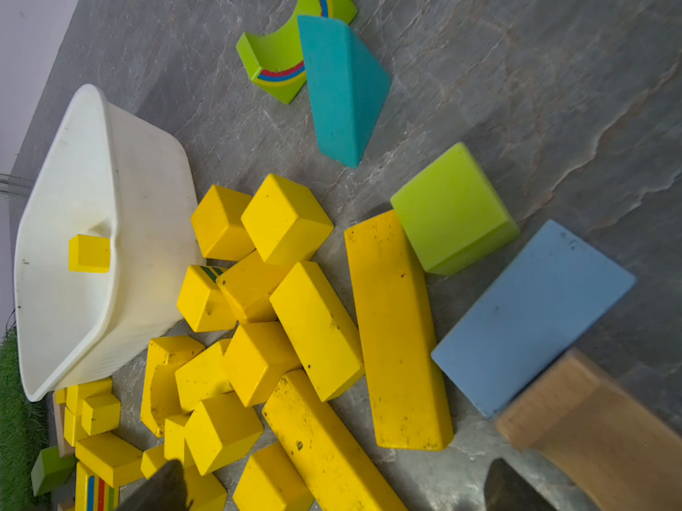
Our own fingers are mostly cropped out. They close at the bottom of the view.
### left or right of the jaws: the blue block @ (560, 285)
right

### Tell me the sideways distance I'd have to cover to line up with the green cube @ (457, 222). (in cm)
right: 4.0 centimeters

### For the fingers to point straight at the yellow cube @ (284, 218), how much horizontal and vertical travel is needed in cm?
left: 2.3 centimeters, up: 4.5 centimeters

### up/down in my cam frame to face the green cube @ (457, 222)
up

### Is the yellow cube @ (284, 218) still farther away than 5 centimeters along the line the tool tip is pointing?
yes

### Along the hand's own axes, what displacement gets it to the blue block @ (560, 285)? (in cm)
right: 7.0 centimeters, up: 4.2 centimeters, forward: 3.2 centimeters

